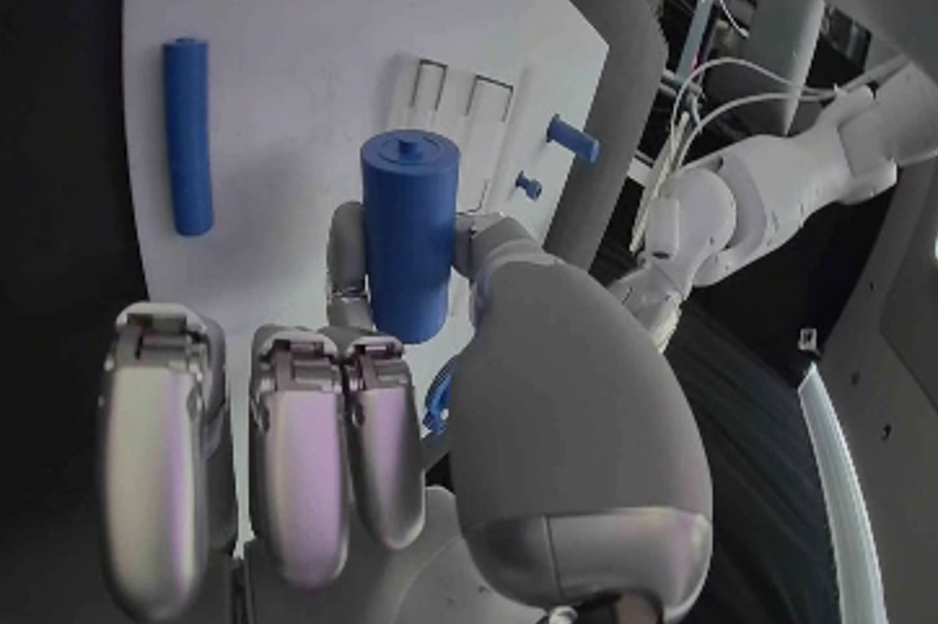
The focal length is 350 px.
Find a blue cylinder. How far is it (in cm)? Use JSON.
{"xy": [185, 73], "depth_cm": 8.0}
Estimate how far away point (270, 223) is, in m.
0.141
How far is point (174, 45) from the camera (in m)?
0.075
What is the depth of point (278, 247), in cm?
14.9
